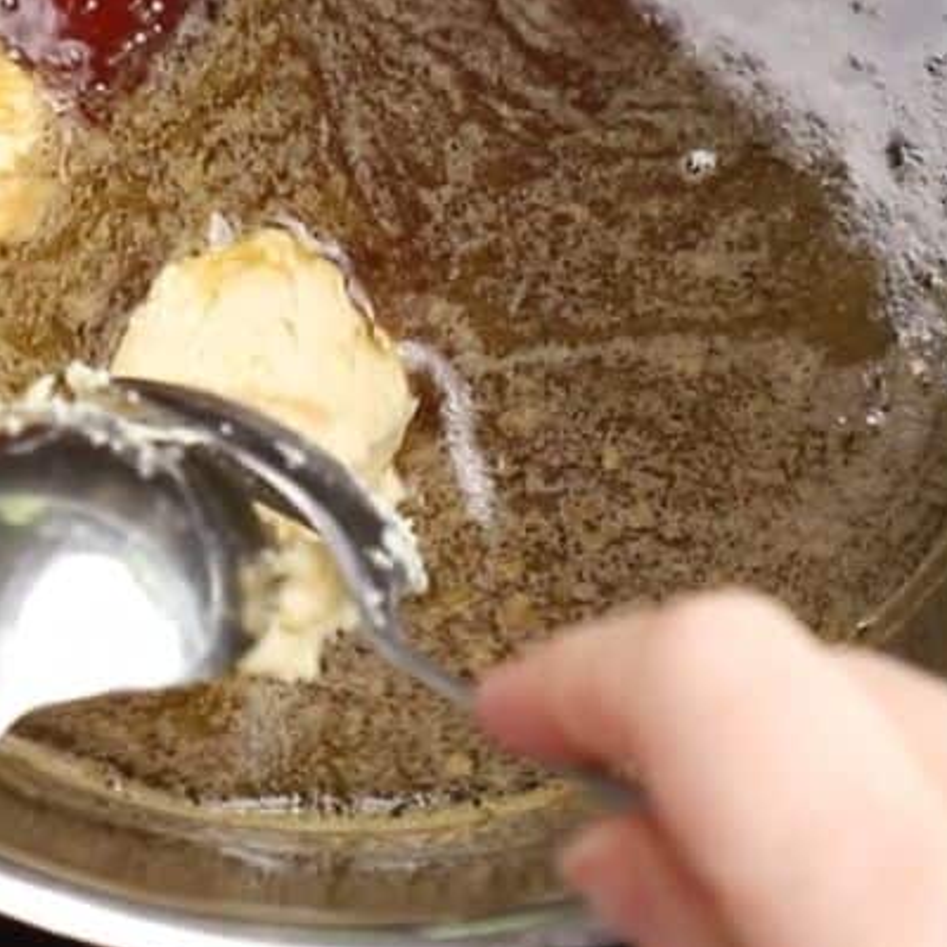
Give me a length estimate for the dumpling dough in spoon @ 292,377. Answer in cm. Roughly 5.3 cm at its longest.
The dumpling dough in spoon @ 292,377 less wide than 6 cm? Yes
